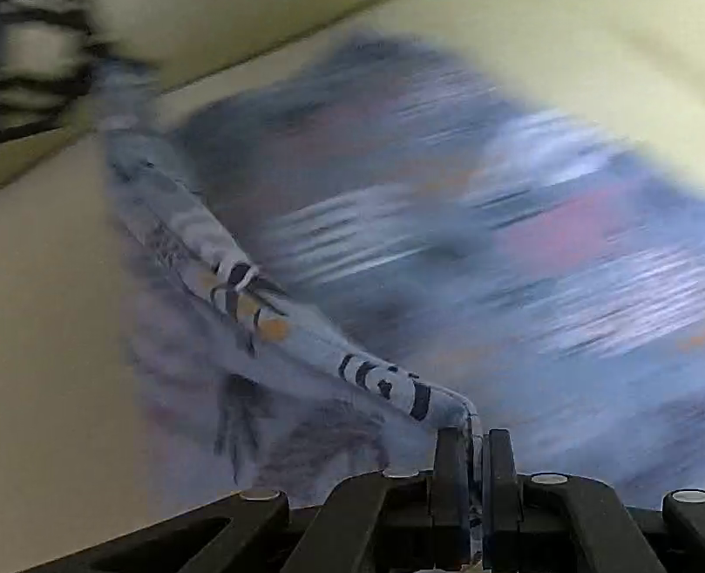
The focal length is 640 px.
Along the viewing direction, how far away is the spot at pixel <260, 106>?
Approximately 46.7 centimeters
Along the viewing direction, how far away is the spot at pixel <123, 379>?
Approximately 36.9 centimeters
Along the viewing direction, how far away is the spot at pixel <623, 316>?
Approximately 29.6 centimeters
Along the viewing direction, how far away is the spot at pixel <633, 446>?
Approximately 25.5 centimeters
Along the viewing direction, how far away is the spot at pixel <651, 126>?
Approximately 40.3 centimeters
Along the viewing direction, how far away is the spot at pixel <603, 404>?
Approximately 27.0 centimeters
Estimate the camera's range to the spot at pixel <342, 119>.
Approximately 44.0 centimeters
